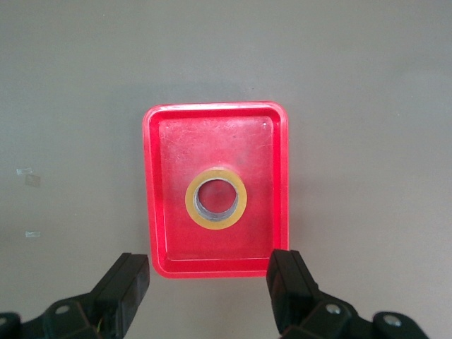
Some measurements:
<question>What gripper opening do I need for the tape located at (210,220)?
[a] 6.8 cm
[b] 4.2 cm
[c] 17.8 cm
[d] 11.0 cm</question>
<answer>[d] 11.0 cm</answer>
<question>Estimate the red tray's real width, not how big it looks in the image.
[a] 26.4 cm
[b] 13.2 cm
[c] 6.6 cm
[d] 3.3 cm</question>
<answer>[a] 26.4 cm</answer>
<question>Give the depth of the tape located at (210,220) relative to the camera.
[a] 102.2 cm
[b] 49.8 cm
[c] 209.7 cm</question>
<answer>[b] 49.8 cm</answer>
